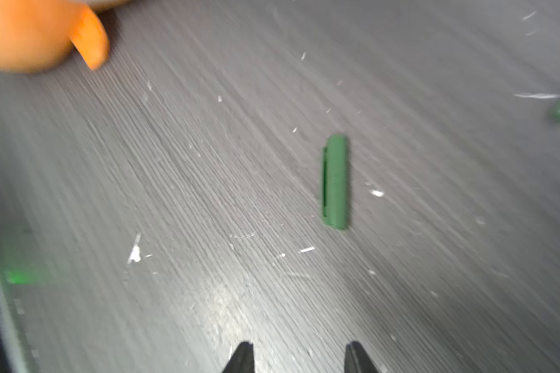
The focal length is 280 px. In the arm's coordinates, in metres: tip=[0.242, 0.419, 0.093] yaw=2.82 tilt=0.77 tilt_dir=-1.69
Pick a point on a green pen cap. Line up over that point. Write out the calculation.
Green pen cap: at (336, 150)
Spot straight below the gripper: (330, 323)
Error right in the image ≈ 0.008 m
Error up in the image ≈ 0.100 m
Image right, in the arm's axes = (cos(yaw), sin(yaw)) = (cos(2.82), sin(2.82)) = (-0.949, 0.316)
Image up, in the arm's axes = (-sin(yaw), cos(yaw)) = (-0.316, -0.949)
Move = error right × image right + error up × image up = 0.008 × (-0.949, 0.316) + 0.100 × (-0.316, -0.949) = (-0.039, -0.092) m
Target = tip + move = (0.242, 0.419) + (-0.039, -0.092) = (0.203, 0.327) m
Distance to move = √((-0.039)² + (-0.092)²) = 0.100 m
Lined up already (within 0.02 m)? 0.100 ≥ 0.02, so no
